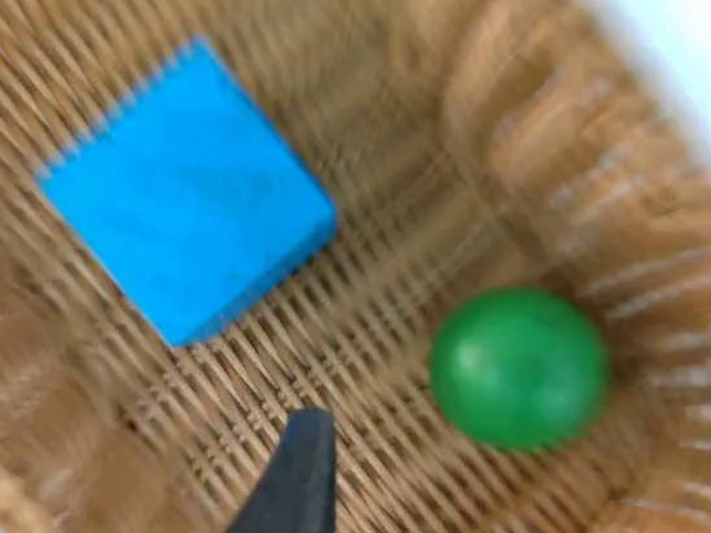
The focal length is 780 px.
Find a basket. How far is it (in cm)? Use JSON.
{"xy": [429, 60], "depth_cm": 22.4}
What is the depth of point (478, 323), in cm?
21.0
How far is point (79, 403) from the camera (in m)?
0.220
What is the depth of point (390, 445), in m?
0.231
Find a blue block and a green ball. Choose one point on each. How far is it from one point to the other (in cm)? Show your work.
Blue block: pixel (190, 199), depth ≈ 18.2 cm
Green ball: pixel (518, 360), depth ≈ 20.1 cm
Offset across the image ≈ 9.0 cm
Depth offset = 20.1 - 18.2 = 1.9 cm
Total distance = √(offset across the image² + depth offset²) = √(9.0² + 1.9²) = 9.2 cm
